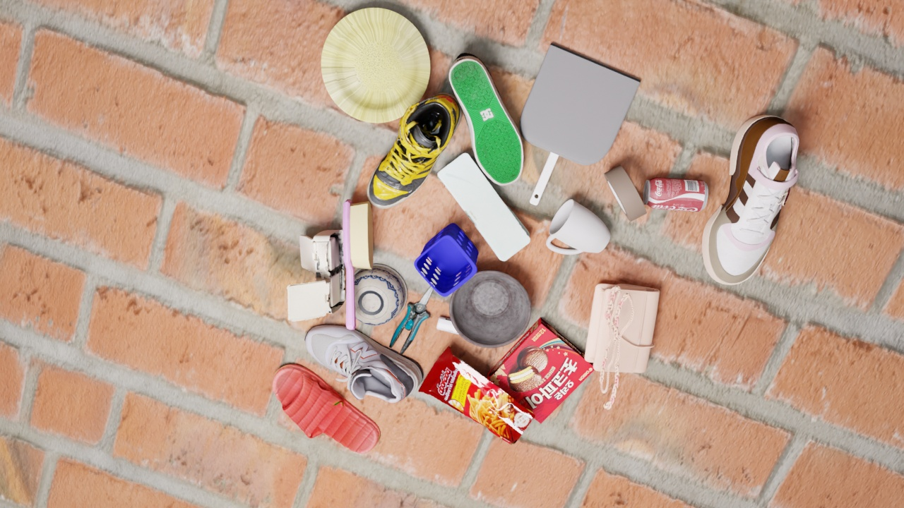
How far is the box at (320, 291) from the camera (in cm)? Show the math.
Opposite edges: (314, 235), (317, 318)
Real size across the line of sight ≈ 14.5 cm
Size in the image = sqrt((317 - 314)^2 + (318 - 235)^2) = 83 px
Focal length ≈ 650 px
Depth = focal length * real size / size in the image = 650 * 14.5 / 83 = 113.6 cm
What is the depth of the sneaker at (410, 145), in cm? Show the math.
Opposite edges: (443, 93), (386, 207)
Real size across the line of sight ≈ 21.6 cm
Size in the image = sqrt((443 - 386)^2 + (207 - 93)^2) = 127 px
Depth = focal length * real size / size in the image = 650 * 21.6 / 127 = 110.6 cm
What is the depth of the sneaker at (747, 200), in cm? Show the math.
Opposite edges: (779, 117), (722, 284)
Real size across the line of sight ≈ 29.1 cm
Size in the image = sqrt((779 - 722)^2 + (284 - 117)^2) = 176 px
Depth = focal length * real size / size in the image = 650 * 29.1 / 176 = 107.5 cm
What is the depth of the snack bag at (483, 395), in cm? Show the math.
Opposite edges: (431, 366), (522, 434)
Real size across the line of sight ≈ 21.2 cm
Size in the image = sqrt((522 - 431)^2 + (434 - 366)^2) = 114 px
Depth = focal length * real size / size in the image = 650 * 21.2 / 114 = 120.9 cm
